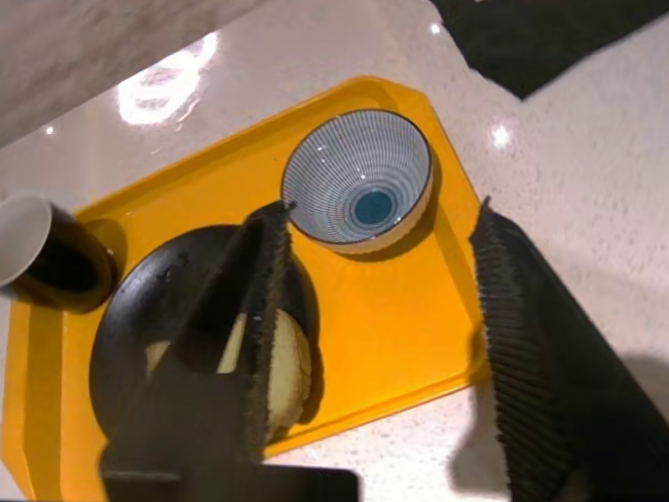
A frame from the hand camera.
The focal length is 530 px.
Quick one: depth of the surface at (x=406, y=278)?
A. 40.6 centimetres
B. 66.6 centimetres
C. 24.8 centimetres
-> A
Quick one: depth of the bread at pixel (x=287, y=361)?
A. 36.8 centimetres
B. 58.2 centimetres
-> A
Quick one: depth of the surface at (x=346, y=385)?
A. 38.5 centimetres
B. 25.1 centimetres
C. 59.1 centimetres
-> A
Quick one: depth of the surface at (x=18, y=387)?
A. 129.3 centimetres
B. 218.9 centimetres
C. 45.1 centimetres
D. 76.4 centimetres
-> C
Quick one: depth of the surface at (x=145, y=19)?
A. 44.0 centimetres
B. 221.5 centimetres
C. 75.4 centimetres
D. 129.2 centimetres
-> B
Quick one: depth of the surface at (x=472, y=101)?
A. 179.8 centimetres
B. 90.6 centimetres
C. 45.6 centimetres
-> C
